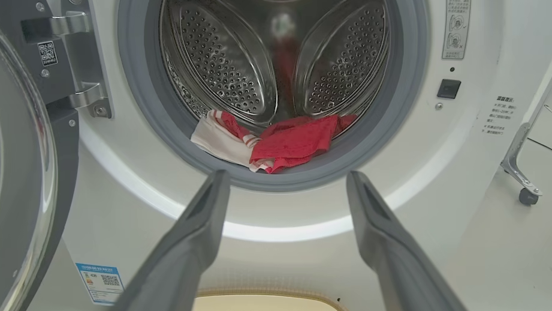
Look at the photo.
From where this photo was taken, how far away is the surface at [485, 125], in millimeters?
316 mm.
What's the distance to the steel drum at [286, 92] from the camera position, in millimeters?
681 mm.
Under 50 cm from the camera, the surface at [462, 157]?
Yes.
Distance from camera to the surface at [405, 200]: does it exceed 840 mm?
No.
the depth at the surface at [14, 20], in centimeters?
22.7 cm.
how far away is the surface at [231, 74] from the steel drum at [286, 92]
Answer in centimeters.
13.2 cm.
